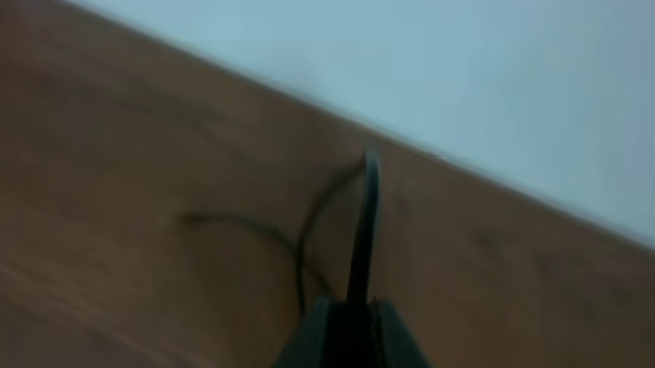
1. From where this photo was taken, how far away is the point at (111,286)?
362 millimeters
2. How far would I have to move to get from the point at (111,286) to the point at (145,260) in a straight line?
35 millimeters
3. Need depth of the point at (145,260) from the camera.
381 millimeters
